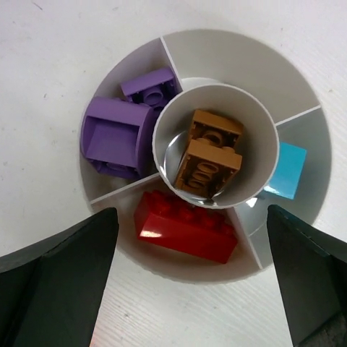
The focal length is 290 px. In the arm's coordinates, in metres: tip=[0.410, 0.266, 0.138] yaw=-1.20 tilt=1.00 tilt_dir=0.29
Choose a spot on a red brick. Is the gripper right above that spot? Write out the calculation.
Red brick: pixel (187, 226)
Spot straight below the gripper: (188, 212)
Error right in the image ~ -0.001 m
Error up in the image ~ -0.008 m
Image right, in the arm's axes = (cos(yaw), sin(yaw)) = (cos(-1.20), sin(-1.20)) = (0.362, -0.932)
Image up, in the arm's axes = (-sin(yaw), cos(yaw)) = (0.932, 0.362)
Move = error right * image right + error up * image up = -0.001 * (0.362, -0.932) + (-0.008) * (0.932, 0.362) = (-0.008, -0.002) m
Goal = tip + move = (0.410, 0.266) + (-0.008, -0.002) = (0.402, 0.264) m
Length of the move = sqrt((-0.008)**2 + (-0.002)**2) = 0.008 m
Lined up (within 0.02 m)? 0.008 < 0.02, so yes
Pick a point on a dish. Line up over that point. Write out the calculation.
Dish: pixel (222, 54)
Spot straight below the gripper: (188, 212)
Error right in the image ~ 0.021 m
Error up in the image ~ 0.099 m
Image right, in the arm's axes = (cos(yaw), sin(yaw)) = (cos(-1.20), sin(-1.20)) = (0.362, -0.932)
Image up, in the arm's axes = (-sin(yaw), cos(yaw)) = (0.932, 0.362)
Move = error right * image right + error up * image up = 0.021 * (0.362, -0.932) + 0.099 * (0.932, 0.362) = (0.100, 0.016) m
Goal = tip + move = (0.410, 0.266) + (0.100, 0.016) = (0.510, 0.282) m
Length of the move = sqrt(0.100**2 + 0.016**2) = 0.101 m
Lined up already (within 0.02 m)? 0.101 >= 0.02, so no
